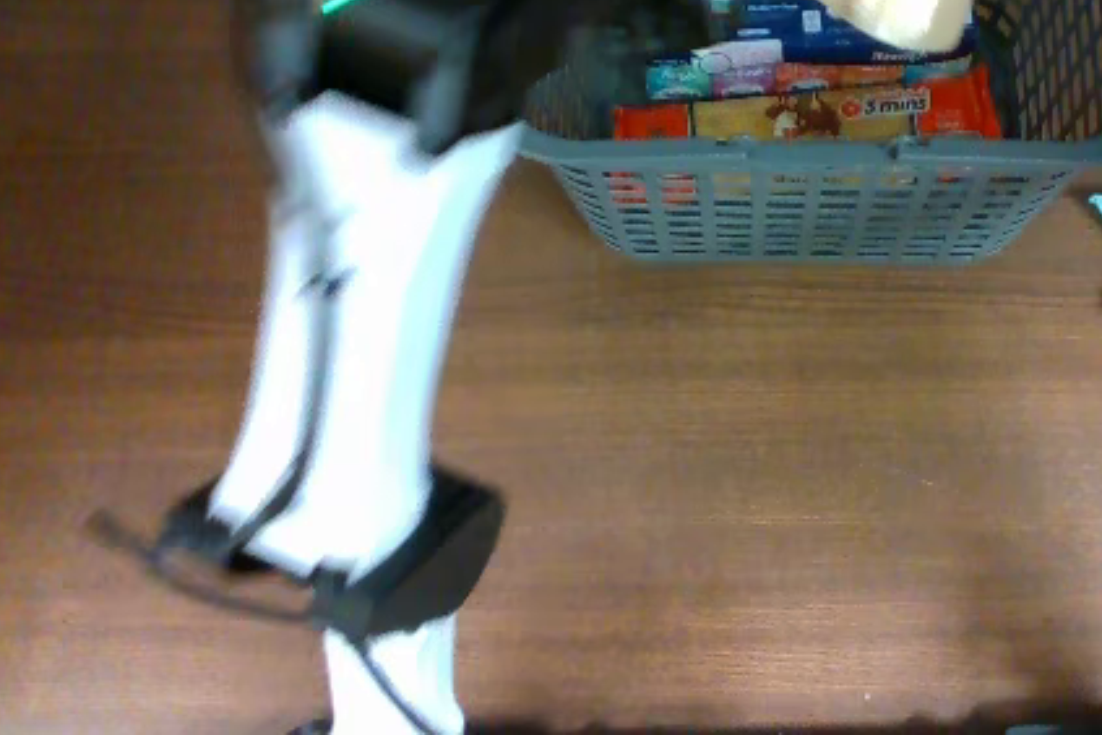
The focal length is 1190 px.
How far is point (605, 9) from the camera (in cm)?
47.6
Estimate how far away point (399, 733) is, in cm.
61.0
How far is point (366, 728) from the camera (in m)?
0.614
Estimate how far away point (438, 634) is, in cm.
59.5
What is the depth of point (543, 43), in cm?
39.8
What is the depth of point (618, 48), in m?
0.544
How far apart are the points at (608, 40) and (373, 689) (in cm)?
33.3
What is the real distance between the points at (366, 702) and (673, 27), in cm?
36.5
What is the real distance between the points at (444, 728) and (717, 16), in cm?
42.1
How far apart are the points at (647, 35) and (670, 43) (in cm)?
1.2
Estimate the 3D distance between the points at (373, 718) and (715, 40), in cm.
37.9
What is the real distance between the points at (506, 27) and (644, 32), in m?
0.174
